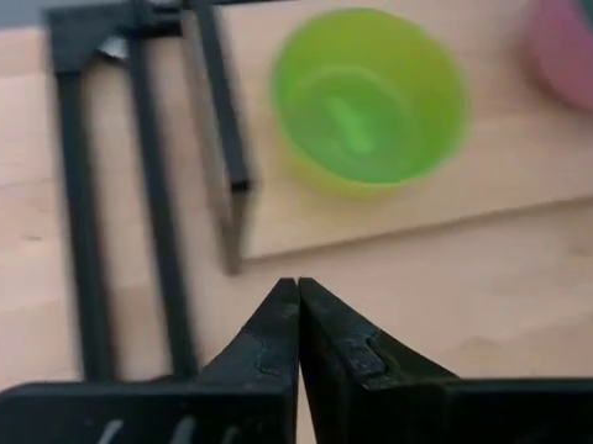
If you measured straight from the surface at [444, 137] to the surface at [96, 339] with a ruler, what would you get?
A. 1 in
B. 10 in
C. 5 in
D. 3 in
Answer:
B
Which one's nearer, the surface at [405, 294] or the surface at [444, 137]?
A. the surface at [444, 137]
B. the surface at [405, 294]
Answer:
A
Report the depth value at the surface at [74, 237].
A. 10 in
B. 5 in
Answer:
A
